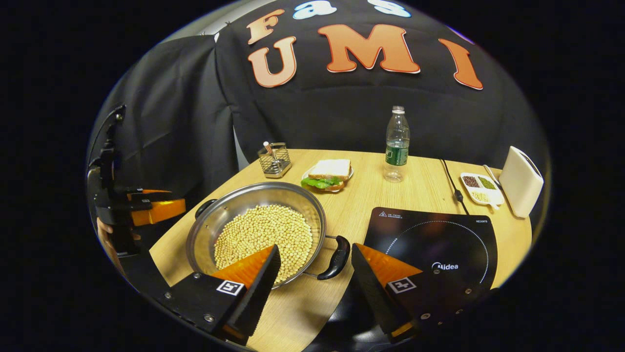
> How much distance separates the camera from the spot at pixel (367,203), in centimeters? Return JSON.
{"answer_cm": 36.0}
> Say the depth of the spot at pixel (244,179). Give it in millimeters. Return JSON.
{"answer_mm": 566}
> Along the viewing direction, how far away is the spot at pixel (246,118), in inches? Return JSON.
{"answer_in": 32.3}
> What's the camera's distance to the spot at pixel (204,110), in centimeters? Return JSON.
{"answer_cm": 64.7}
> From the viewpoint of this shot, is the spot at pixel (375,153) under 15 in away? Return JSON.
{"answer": false}
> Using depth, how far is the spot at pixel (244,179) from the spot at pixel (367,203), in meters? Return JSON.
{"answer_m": 0.451}
